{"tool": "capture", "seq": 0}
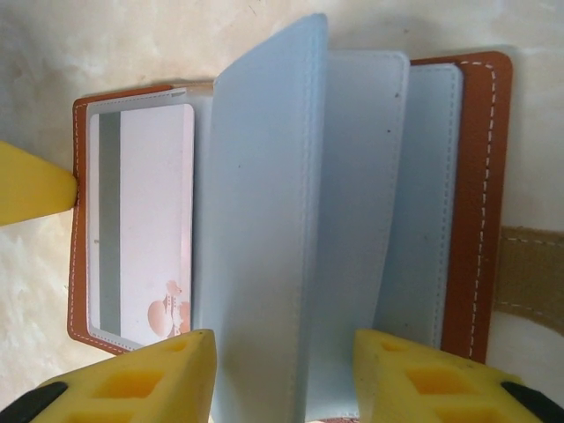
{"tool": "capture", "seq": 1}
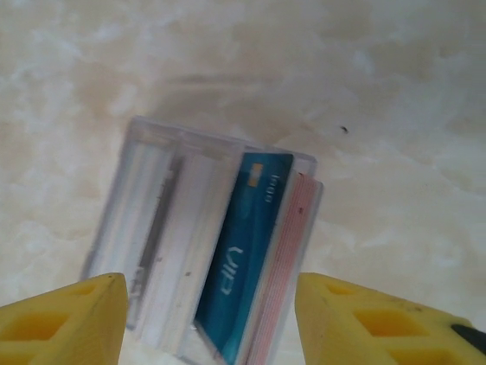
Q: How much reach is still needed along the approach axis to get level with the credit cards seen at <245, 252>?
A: approx. 4.3 centimetres
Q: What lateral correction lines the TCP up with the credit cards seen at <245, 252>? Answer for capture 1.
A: 1.5 centimetres to the right
